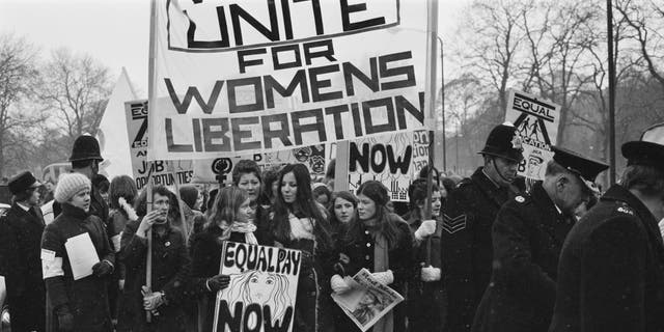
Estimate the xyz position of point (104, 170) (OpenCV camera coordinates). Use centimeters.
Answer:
(-370, 8, 1287)

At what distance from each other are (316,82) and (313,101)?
0.15 meters

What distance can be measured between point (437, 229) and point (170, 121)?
9.95ft

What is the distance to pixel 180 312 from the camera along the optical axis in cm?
643

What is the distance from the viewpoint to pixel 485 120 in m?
60.0

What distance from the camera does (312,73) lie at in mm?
6320

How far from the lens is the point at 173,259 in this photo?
6.51m

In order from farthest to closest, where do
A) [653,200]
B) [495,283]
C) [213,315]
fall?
[213,315] > [495,283] > [653,200]

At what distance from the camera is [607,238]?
9.86 ft

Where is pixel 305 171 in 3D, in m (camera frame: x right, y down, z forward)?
(-0.21, 0.05, 6.43)

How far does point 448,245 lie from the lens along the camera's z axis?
18.7ft

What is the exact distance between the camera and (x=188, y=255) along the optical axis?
6496 mm

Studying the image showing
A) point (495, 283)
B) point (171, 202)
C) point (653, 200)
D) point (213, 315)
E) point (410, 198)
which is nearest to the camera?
point (653, 200)

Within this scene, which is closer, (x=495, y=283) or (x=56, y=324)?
(x=495, y=283)

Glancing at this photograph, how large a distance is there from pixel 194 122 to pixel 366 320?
2163 mm

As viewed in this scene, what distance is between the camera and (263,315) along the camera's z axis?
5.58 metres

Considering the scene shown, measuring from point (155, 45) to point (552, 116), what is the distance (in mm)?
5693

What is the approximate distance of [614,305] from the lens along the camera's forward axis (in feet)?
9.59

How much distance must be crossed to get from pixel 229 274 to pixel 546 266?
7.36ft

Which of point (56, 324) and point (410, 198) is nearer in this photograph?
point (56, 324)

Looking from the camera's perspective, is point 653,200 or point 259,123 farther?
point 259,123

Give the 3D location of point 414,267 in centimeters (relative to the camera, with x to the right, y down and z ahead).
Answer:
(71, 88, 685)

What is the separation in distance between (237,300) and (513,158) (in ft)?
7.26
